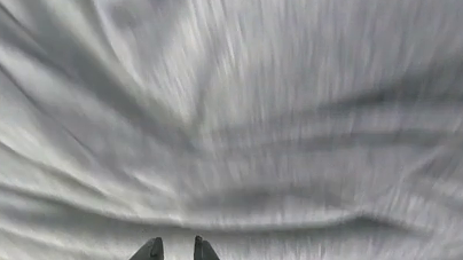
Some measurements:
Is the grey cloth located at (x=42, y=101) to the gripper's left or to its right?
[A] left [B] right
[A] left
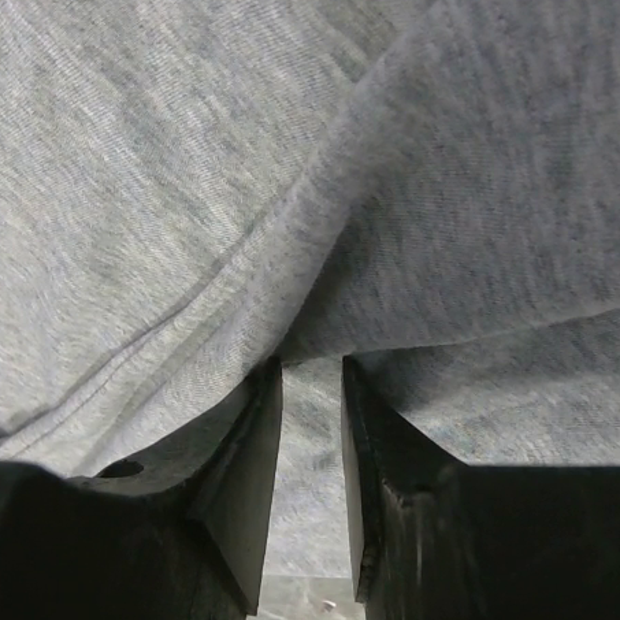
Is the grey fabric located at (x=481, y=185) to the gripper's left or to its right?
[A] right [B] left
[A] right
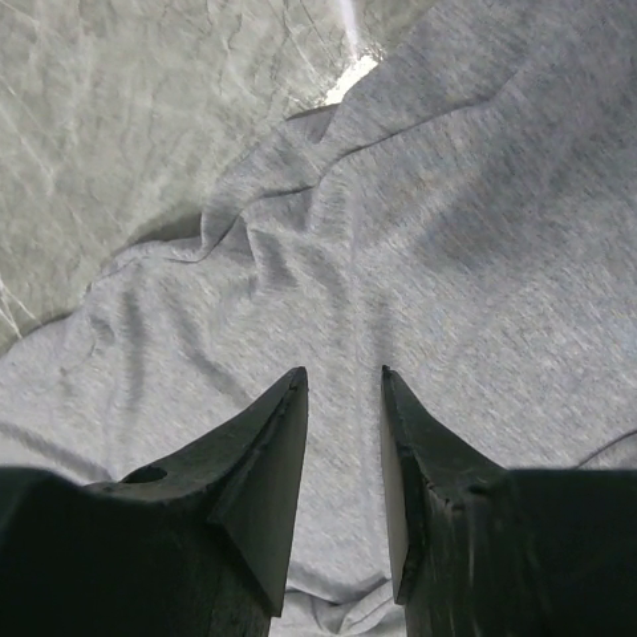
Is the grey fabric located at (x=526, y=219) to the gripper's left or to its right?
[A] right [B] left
[A] right
